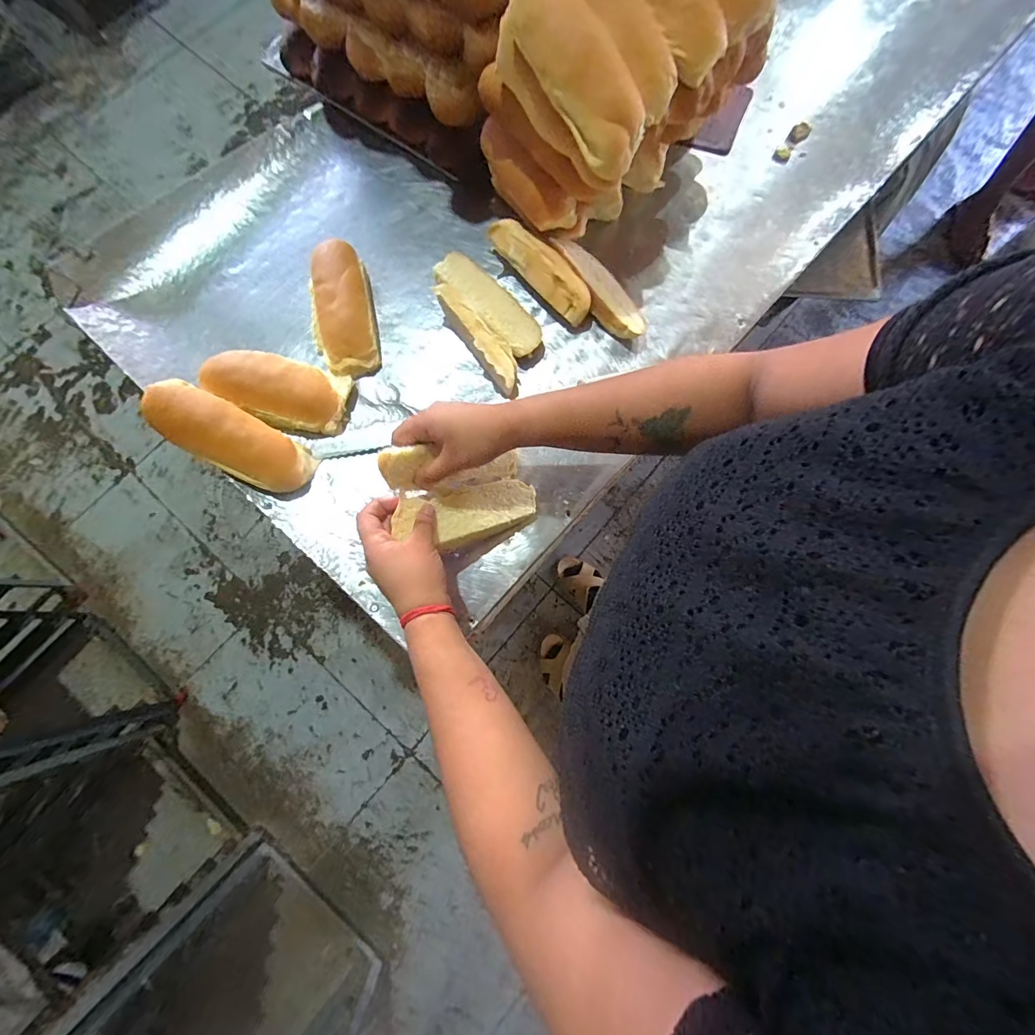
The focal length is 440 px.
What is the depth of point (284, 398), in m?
0.444
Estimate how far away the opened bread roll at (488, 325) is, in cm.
49.4
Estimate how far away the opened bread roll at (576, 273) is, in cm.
50.5
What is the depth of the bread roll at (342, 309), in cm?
49.1
